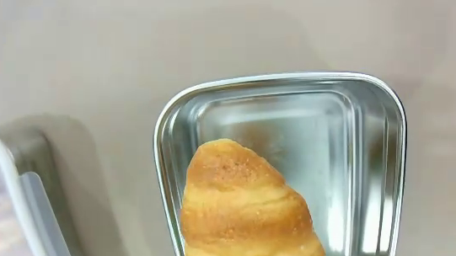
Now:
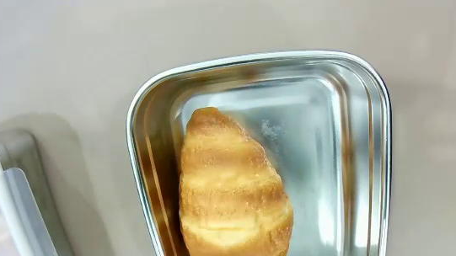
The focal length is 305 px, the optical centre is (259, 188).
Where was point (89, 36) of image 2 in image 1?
[107, 39]
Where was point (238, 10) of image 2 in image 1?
[258, 21]
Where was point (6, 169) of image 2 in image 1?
[22, 174]
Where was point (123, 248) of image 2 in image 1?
[136, 250]
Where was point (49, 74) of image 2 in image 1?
[63, 76]
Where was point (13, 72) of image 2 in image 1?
[24, 71]
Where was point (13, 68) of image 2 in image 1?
[25, 68]
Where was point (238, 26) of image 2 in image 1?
[258, 37]
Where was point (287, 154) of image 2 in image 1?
[301, 163]
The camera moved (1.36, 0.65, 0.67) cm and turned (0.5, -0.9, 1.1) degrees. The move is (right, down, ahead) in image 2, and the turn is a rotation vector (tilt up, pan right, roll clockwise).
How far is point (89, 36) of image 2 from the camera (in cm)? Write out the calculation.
Match in image 1: (107, 39)
Lens distortion: too large to triangulate
Depth by eye ≈ 16.5 cm
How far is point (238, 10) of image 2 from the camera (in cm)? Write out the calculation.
Match in image 1: (258, 21)
Lens distortion: too large to triangulate
Depth by eye ≈ 16.4 cm
